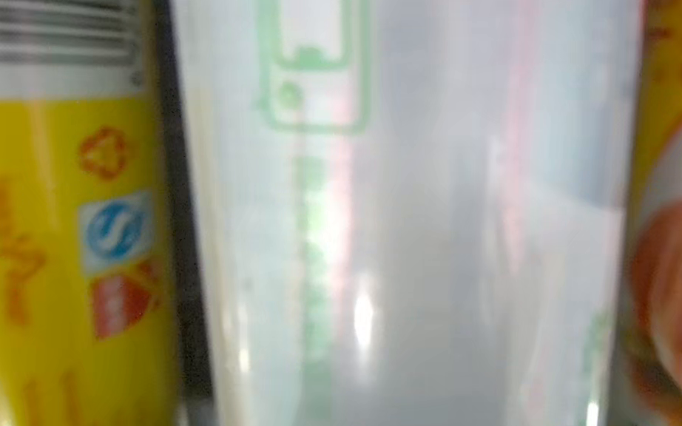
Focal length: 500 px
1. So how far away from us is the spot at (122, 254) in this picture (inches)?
2.9 in
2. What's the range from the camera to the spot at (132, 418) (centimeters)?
7.9 cm
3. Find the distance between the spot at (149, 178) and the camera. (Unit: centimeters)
7.6 cm
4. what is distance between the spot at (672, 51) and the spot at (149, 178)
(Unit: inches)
3.1 in
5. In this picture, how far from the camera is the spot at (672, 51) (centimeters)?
6.8 cm
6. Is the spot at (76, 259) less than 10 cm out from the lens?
yep
